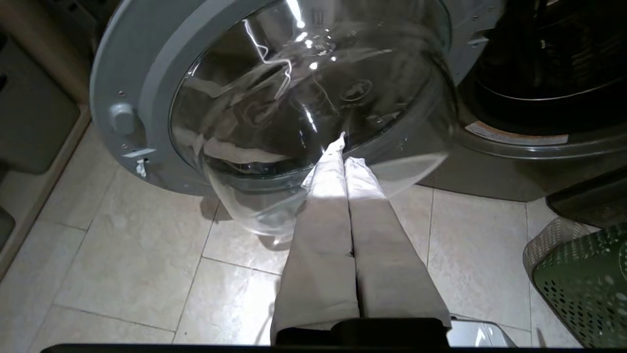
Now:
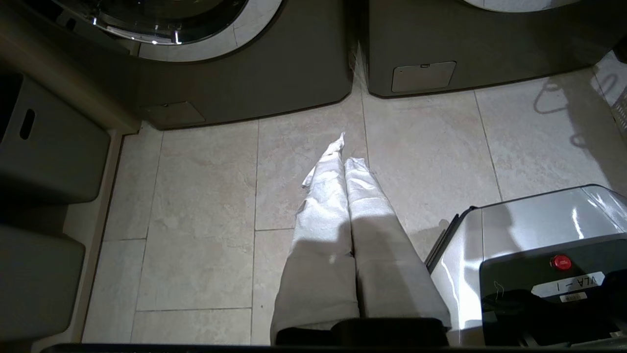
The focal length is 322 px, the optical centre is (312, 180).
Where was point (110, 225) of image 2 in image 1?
[51, 204]
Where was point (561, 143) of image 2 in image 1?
[484, 259]
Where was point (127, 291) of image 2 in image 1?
[48, 280]
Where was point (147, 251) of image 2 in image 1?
[84, 244]
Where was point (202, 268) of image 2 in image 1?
[137, 278]
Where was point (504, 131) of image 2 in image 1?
[445, 234]
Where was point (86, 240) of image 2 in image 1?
[19, 215]
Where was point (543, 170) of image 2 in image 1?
[464, 279]
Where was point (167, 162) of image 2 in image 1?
hidden
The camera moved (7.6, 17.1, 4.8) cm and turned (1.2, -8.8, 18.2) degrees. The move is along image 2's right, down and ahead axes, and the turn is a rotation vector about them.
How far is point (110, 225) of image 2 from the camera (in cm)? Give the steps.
Same point in image 1: (51, 204)
Lens distortion: small
Without the rotation = (51, 204) rotated by (-1.2, 8.8, -18.2) degrees = (142, 274)
Parallax in y = 274 − 225 = 49 px
Pixels from centre = 274 − 180 = 94 px
Depth = (focal length × move down − pixels from centre × move ahead) ÷ parallax = (322 × 17.1 − 94 × 4.8) ÷ 49 = (5506.2 − 451.2) ÷ 49 = 5055 ÷ 49 = 103.2 cm
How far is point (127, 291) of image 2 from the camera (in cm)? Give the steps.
Same point in image 1: (48, 280)
Lens distortion: small
Without the rotation = (48, 280) rotated by (-1.2, 8.8, -18.2) degrees = (159, 341)
Parallax in y = 341 − 291 = 50 px
Pixels from centre = 341 − 180 = 161 px
Depth = (focal length × move down − pixels from centre × move ahead) ÷ parallax = (322 × 17.1 − 161 × 4.8) ÷ 50 = (5506.2 − 772.8) ÷ 50 = 4733.4 ÷ 50 = 94.7 cm
